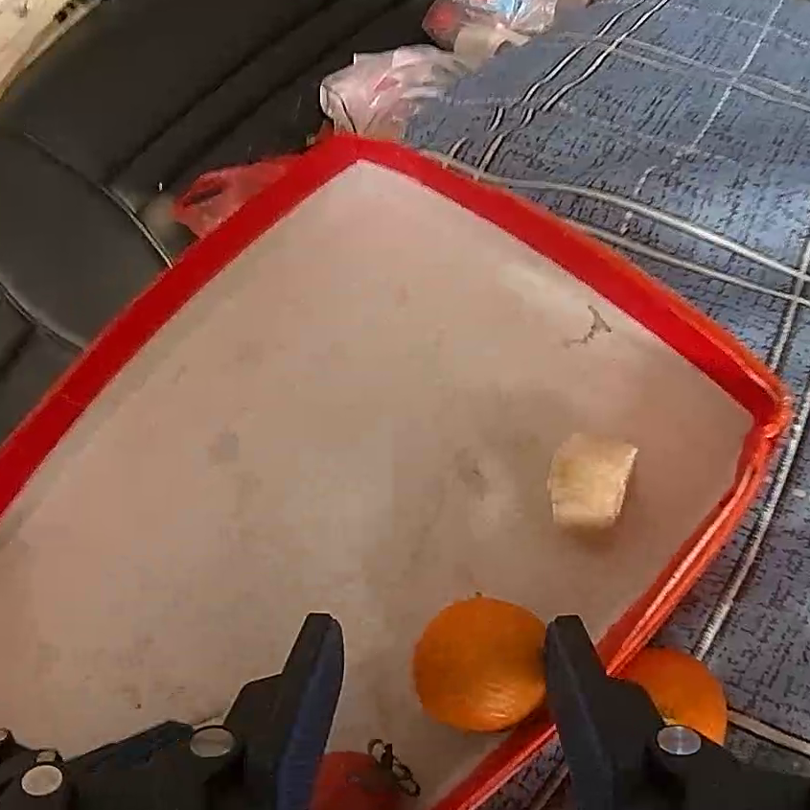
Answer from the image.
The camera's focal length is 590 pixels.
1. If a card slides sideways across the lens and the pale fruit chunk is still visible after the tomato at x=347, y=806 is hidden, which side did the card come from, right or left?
left
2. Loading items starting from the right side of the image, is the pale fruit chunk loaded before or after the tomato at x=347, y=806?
before
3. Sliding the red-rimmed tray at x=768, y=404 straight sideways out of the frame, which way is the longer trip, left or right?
left
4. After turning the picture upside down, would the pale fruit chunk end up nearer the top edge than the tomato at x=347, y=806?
no
